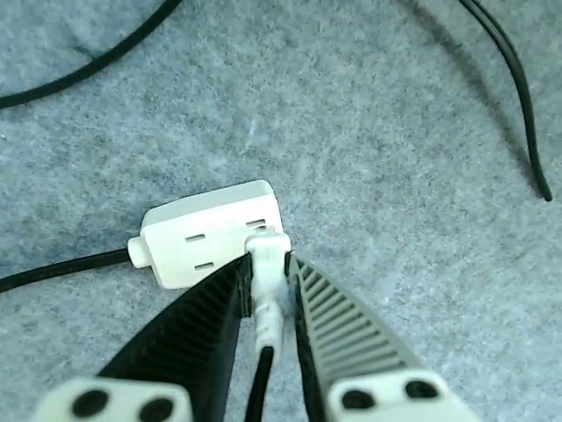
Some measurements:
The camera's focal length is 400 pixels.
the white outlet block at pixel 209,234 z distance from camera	5.5 inches
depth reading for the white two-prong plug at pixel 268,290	4.9 inches
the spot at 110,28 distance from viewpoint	5.0 inches
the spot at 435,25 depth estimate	5.8 inches
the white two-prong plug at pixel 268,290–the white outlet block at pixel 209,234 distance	1.2 inches
